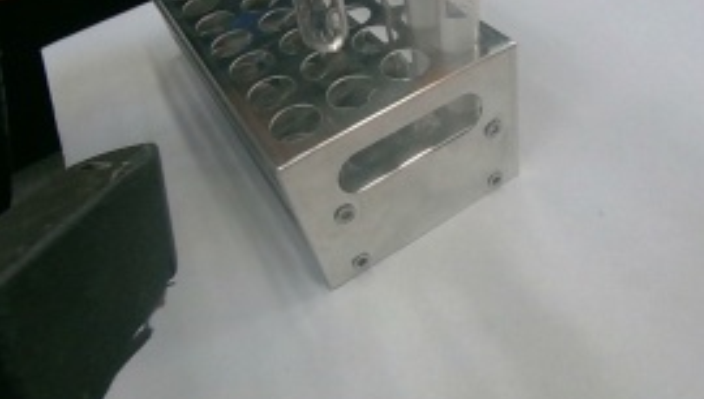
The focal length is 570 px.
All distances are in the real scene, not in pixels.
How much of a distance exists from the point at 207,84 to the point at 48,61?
21.8 cm

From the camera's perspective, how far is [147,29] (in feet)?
1.41

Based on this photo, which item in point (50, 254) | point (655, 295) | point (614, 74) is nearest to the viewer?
point (50, 254)

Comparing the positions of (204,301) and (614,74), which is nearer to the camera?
(204,301)

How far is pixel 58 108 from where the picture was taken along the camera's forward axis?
389 millimetres

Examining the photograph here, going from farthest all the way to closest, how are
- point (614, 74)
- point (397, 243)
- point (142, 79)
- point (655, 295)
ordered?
1. point (142, 79)
2. point (614, 74)
3. point (397, 243)
4. point (655, 295)

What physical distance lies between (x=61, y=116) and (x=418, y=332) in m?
0.29

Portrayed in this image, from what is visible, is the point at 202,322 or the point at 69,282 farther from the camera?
the point at 202,322

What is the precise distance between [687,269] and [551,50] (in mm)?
153

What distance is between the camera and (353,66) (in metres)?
0.22

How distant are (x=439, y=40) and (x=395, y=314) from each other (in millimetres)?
108

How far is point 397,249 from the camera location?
9.63 inches

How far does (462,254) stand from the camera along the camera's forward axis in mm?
237

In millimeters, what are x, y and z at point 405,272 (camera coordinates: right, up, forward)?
(23, -30, 237)

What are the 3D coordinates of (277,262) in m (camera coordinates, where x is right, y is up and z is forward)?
(-0.032, -0.028, 0.259)

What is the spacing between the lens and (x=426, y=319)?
22.1 centimetres

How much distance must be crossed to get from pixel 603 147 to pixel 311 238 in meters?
0.14

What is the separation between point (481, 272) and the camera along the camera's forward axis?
228 millimetres

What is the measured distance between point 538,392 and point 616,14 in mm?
235

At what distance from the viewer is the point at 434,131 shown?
0.732 ft

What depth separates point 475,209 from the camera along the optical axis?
0.819 ft

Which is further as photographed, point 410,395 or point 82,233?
point 410,395

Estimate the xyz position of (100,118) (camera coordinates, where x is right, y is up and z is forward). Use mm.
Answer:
(-157, 51, 369)
